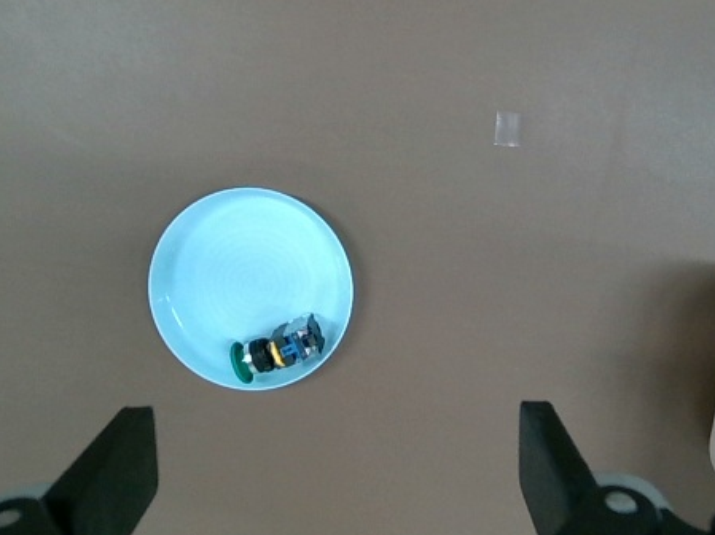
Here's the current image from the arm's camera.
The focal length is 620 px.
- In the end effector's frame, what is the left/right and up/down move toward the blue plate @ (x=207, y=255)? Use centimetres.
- Left: 14.8 cm / down: 3.8 cm
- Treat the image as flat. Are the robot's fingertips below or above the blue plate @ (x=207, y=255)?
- Below
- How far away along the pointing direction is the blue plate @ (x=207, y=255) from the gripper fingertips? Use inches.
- 15.6 in
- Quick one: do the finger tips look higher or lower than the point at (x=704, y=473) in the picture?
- Higher
